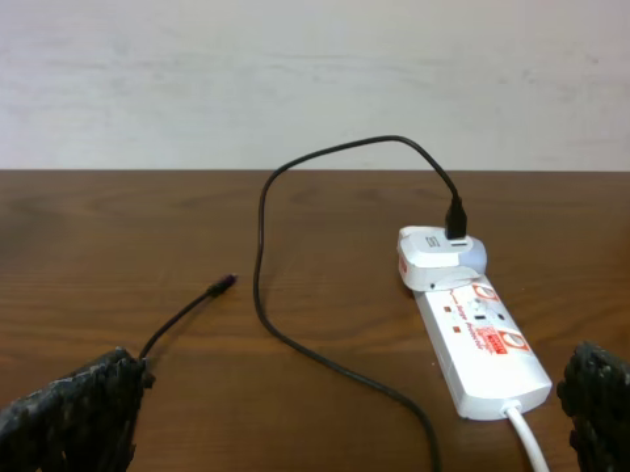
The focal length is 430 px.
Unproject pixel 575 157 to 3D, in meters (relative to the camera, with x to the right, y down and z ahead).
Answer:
(0.383, -0.115, 0.598)

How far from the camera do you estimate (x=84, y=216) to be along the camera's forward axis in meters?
0.52

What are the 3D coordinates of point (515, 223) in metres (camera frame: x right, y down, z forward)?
(0.231, -0.014, 0.475)

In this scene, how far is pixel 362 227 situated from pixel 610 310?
248 mm

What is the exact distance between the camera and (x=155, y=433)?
0.27 m

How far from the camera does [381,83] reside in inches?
21.48

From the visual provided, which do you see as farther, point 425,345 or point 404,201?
point 404,201

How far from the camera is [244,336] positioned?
339 millimetres

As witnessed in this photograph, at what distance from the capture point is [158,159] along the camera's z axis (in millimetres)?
600

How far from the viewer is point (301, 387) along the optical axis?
0.969ft

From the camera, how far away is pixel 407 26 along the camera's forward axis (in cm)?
51.2

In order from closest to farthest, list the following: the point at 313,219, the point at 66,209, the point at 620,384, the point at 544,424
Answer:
1. the point at 620,384
2. the point at 544,424
3. the point at 313,219
4. the point at 66,209

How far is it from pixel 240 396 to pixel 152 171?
0.43 metres

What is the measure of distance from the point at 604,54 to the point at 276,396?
22.87 inches

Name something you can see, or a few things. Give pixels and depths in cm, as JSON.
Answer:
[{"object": "charger", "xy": [257, 253], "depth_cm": 42.2}]

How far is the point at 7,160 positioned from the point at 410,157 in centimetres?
55.4

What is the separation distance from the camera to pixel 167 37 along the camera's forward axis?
51.9cm

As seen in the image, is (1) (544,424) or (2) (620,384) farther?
(1) (544,424)
